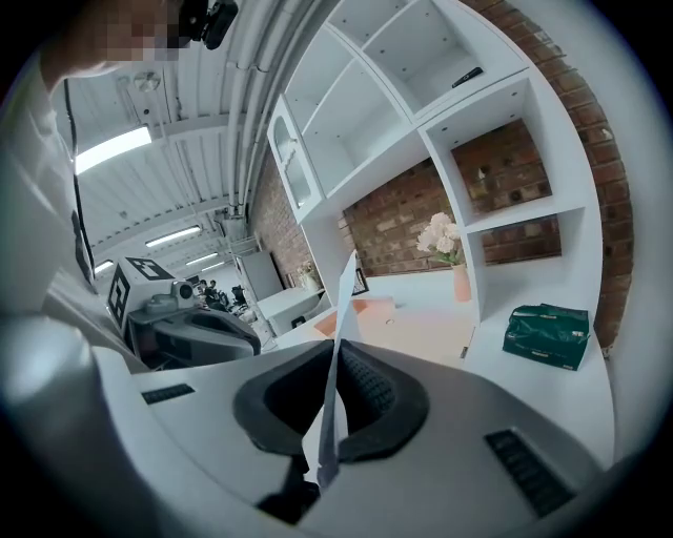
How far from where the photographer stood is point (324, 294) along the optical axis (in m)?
1.343

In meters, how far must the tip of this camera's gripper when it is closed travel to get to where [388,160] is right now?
0.513

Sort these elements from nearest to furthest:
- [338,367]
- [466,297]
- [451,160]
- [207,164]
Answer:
[338,367] < [451,160] < [466,297] < [207,164]

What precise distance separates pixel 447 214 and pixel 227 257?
529.8 centimetres

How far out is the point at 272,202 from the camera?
1.984 metres

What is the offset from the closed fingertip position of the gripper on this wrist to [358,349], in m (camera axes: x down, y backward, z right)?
(-0.002, 0.018, 0.020)

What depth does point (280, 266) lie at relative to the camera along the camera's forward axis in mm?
2667

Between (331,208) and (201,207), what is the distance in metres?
3.365

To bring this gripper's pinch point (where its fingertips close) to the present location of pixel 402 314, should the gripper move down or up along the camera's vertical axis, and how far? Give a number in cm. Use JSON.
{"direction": "down", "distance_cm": 13.3}

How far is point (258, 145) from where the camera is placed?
1526 millimetres

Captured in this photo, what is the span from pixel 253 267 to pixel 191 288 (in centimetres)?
277.7

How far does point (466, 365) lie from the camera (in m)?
0.241

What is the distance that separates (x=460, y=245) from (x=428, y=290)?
0.922 feet

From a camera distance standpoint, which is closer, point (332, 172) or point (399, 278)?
point (332, 172)

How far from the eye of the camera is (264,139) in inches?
59.34

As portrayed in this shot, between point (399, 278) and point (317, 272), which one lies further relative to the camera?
point (317, 272)

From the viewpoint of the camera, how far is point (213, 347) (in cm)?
10.6

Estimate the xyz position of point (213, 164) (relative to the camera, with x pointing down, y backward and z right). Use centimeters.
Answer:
(-156.4, -184.4, -191.3)

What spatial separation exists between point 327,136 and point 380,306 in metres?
0.831

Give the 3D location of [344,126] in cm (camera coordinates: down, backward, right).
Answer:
(-64.2, -59.6, 3.5)

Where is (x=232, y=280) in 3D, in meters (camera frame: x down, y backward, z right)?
(0.500, -4.555, -3.355)

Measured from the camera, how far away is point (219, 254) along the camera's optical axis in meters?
4.153

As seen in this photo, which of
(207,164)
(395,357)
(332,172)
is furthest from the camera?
(207,164)

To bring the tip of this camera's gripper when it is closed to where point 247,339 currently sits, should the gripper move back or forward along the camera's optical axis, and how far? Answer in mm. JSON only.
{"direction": "forward", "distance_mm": 19}

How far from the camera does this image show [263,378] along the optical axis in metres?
0.053

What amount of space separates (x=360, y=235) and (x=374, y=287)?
0.333 m

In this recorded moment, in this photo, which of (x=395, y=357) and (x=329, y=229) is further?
(x=329, y=229)
